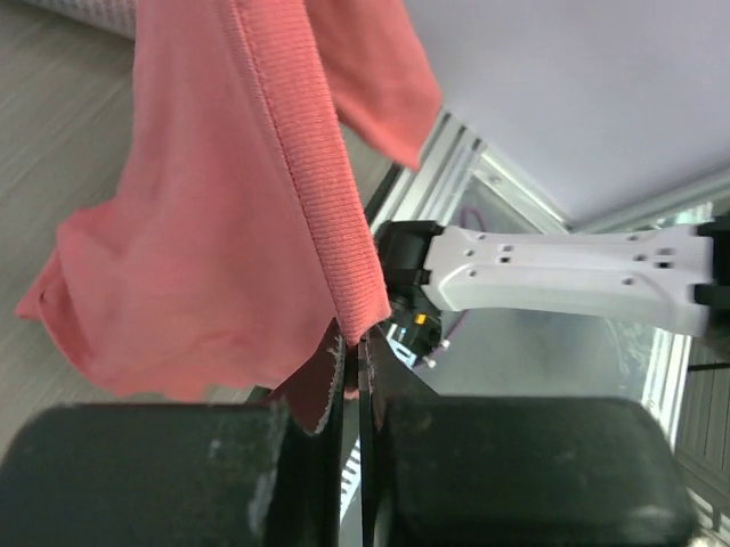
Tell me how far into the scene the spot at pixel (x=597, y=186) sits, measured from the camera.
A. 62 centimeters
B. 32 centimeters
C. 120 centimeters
A
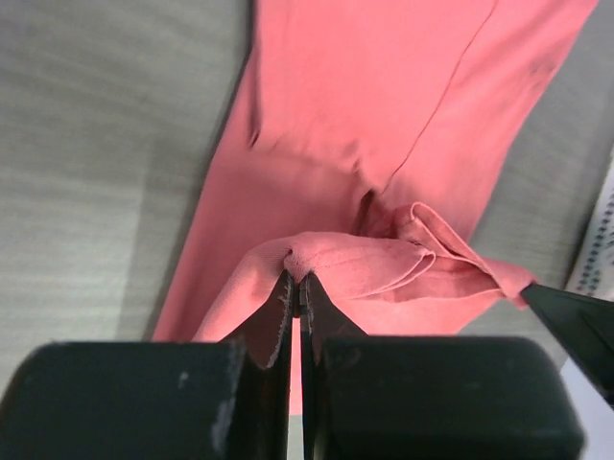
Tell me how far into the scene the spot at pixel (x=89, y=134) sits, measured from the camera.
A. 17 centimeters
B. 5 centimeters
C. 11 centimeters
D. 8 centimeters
A
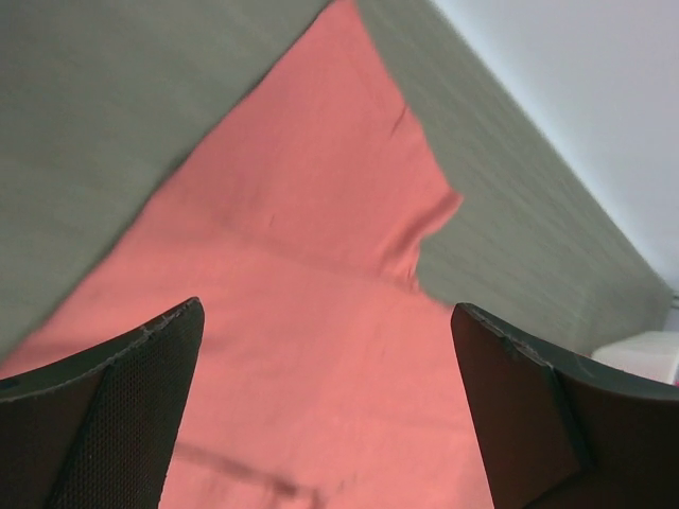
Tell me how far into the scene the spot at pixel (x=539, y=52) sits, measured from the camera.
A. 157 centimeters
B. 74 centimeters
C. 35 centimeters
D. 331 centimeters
C
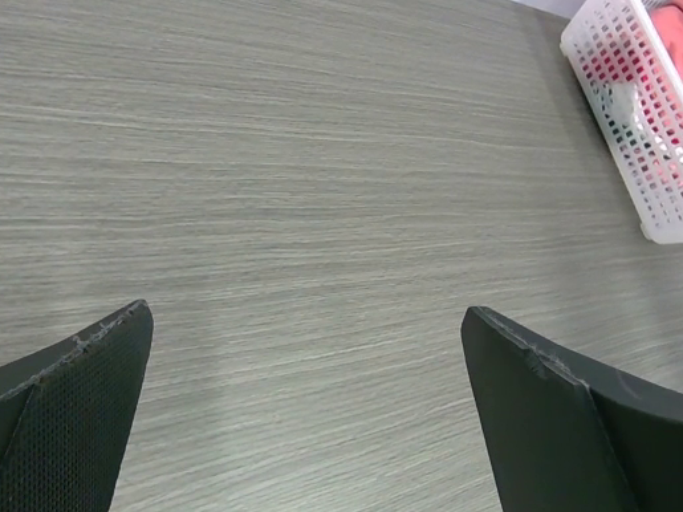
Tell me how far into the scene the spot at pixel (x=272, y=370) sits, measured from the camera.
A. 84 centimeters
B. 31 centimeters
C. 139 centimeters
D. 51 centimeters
B
